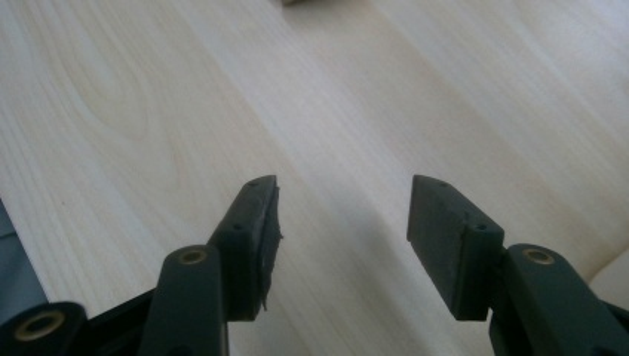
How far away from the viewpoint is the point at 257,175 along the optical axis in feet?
0.464

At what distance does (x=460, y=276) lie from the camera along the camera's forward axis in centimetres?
7.1

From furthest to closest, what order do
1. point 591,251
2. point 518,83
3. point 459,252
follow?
point 518,83
point 591,251
point 459,252

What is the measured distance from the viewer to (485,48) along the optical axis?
15.5cm

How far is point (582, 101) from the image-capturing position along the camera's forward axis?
0.145 metres

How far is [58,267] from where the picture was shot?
133 millimetres

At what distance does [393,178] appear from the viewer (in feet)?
0.456

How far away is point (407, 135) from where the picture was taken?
0.144 meters

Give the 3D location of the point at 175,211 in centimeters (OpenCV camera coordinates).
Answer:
(-5.9, 1.5, 13.8)

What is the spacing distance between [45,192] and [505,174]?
202 mm

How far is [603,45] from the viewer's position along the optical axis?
153mm

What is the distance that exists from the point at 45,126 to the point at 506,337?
7.75 inches

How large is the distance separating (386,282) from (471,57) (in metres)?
0.113

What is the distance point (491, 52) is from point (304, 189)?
0.112 m

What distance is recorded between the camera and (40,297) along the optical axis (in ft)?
0.562

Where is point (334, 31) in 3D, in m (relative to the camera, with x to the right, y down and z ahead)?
(0.010, -0.073, 0.161)

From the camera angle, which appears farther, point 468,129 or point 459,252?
point 468,129

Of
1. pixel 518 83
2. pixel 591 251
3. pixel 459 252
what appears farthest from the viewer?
pixel 518 83

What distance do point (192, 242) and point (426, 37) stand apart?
0.145 m

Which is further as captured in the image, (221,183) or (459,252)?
(221,183)

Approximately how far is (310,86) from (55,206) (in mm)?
126

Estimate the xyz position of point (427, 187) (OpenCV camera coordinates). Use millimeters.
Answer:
(32, 3, 89)

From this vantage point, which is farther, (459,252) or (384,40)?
(384,40)
